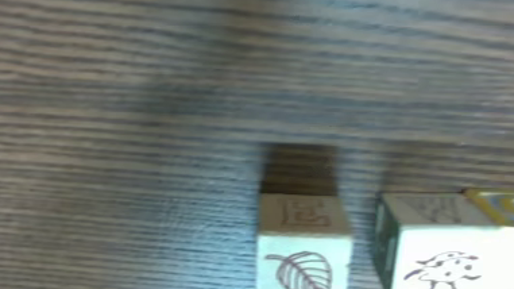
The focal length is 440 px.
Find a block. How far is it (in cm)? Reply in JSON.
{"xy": [304, 227], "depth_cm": 13.8}
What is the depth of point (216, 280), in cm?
17.9
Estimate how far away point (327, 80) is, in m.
0.147
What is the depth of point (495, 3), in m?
0.135
